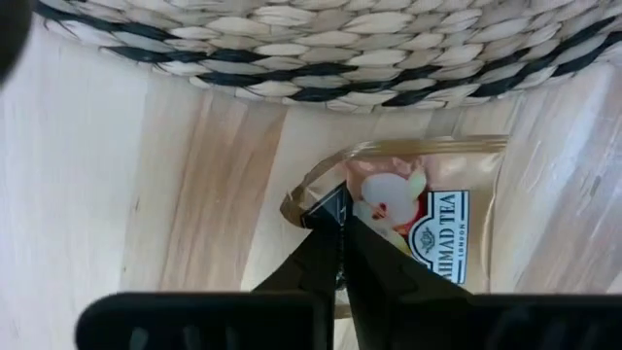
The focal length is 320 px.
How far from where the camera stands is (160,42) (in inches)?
2.90

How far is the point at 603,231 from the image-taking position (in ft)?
0.316

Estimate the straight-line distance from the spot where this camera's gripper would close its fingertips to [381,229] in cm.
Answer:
2.0

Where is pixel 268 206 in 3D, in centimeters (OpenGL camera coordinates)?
(-1.3, -0.8, -9.1)

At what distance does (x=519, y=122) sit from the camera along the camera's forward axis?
0.085m

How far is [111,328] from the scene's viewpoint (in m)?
0.035

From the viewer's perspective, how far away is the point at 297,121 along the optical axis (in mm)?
83

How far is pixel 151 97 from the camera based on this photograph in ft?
0.261

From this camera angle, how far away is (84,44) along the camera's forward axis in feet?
0.244

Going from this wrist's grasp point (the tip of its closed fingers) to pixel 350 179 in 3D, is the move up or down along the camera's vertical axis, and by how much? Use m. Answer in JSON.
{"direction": "up", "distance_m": 0.019}

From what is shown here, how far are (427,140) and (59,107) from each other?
9.6 cm

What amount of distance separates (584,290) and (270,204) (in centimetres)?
10.8

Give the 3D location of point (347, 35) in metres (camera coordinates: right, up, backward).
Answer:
(0.008, 0.033, -0.073)

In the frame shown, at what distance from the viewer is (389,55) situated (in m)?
0.076

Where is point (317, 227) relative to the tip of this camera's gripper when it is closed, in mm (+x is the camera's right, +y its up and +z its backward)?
(-9, 5, 17)

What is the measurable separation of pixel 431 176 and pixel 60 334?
0.424 feet

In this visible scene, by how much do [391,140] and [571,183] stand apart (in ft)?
0.184

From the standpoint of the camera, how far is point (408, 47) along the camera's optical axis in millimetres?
75

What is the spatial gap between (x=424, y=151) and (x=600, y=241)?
0.217 ft

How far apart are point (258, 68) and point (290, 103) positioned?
1.1cm

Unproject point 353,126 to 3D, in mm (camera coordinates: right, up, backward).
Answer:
(11, 14, -84)

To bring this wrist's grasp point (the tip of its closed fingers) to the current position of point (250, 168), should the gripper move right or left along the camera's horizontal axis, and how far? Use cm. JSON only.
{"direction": "left", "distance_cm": 2.7}
